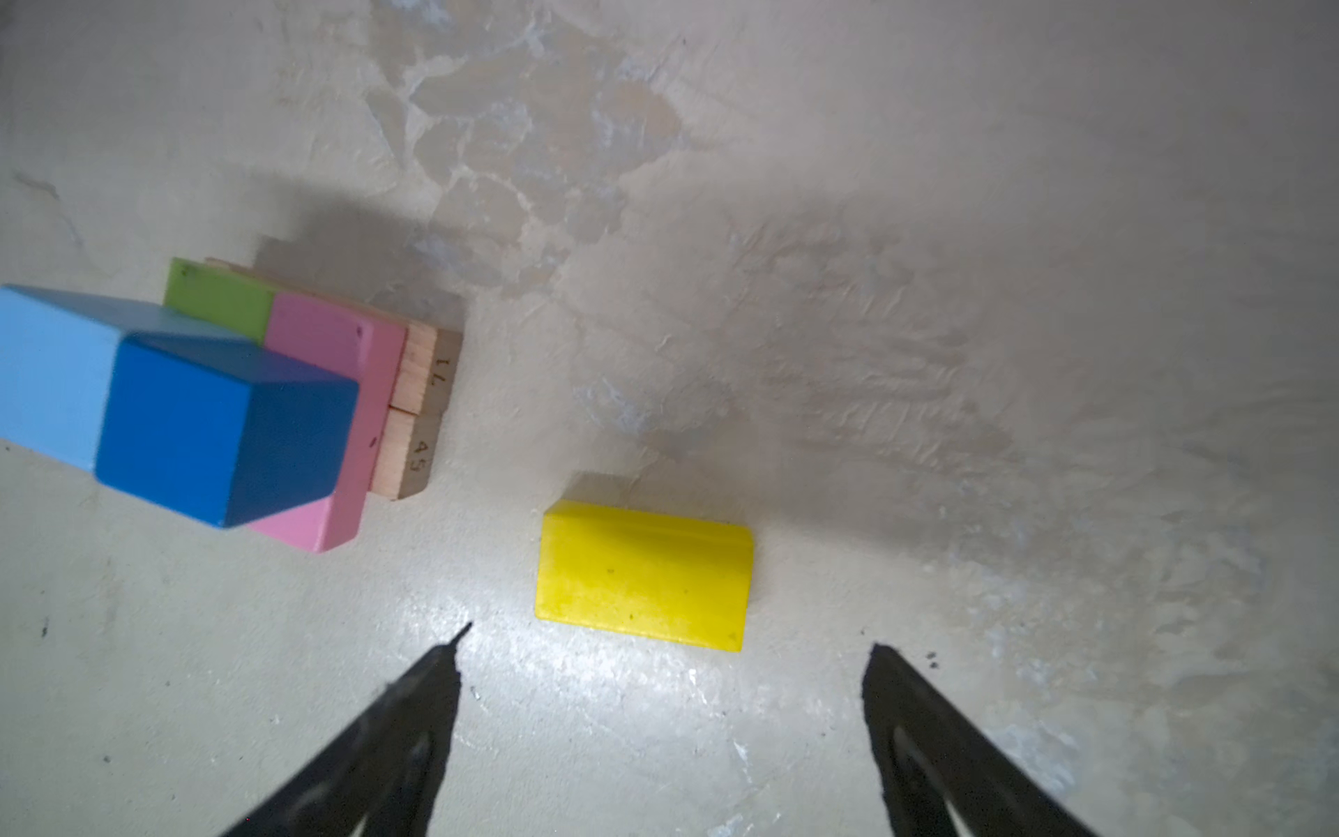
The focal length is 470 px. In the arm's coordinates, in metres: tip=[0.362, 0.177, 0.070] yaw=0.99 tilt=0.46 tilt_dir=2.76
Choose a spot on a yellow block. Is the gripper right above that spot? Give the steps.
Yellow block: at (639, 573)
Going straight down, the gripper lands at: (670, 602)
Offset right in the image: about -0.009 m
Offset up in the image: about 0.008 m
Image right, in the arm's axes = (cos(yaw), sin(yaw)) = (cos(0.99), sin(0.99)) = (0.549, 0.836)
Image up, in the arm's axes = (-sin(yaw), cos(yaw)) = (-0.836, 0.549)
Move = offset right * image right + offset up * image up = -0.009 * (0.549, 0.836) + 0.008 * (-0.836, 0.549) = (-0.012, -0.003) m
Goal = tip + move = (0.362, 0.177) + (-0.012, -0.003) = (0.350, 0.174) m
Distance to move = sqrt((-0.012)^2 + (-0.003)^2) = 0.012 m
Lined up (within 0.02 m)? 0.012 < 0.02, so yes
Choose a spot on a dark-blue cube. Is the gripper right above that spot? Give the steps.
Dark-blue cube: at (225, 425)
Going straight down, the gripper lands at: (670, 602)
Offset right in the image: about -0.082 m
Offset up in the image: about 0.049 m
Image right, in the arm's axes = (cos(yaw), sin(yaw)) = (cos(0.99), sin(0.99)) = (0.549, 0.836)
Image up, in the arm's axes = (-sin(yaw), cos(yaw)) = (-0.836, 0.549)
Move = offset right * image right + offset up * image up = -0.082 * (0.549, 0.836) + 0.049 * (-0.836, 0.549) = (-0.086, -0.042) m
Goal = tip + move = (0.362, 0.177) + (-0.086, -0.042) = (0.276, 0.135) m
Distance to move = sqrt((-0.086)^2 + (-0.042)^2) = 0.096 m
Lined up (within 0.02 m)? 0.096 >= 0.02, so no
